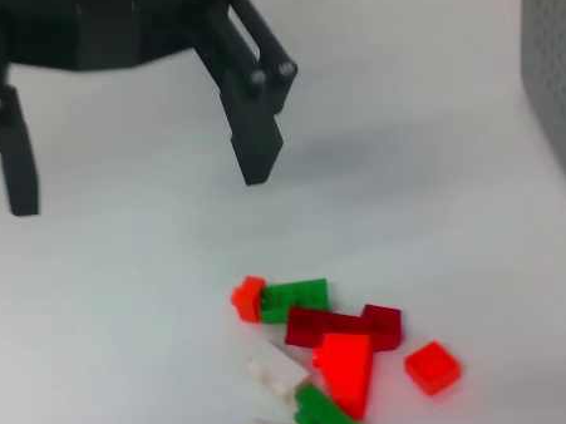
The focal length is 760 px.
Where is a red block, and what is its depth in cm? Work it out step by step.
Pixel: (344, 355)
Edges: (340, 407), (344, 334)
Size in the image = √((344 − 340)² + (407 − 334)²) = 73 px
Actual size ≈ 3.1 cm
Depth = focal length × actual size / size in the image = 760 × 3.1 / 73 = 32.3 cm
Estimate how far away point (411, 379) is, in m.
0.31
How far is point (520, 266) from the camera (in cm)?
33.8
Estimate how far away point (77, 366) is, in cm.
36.2
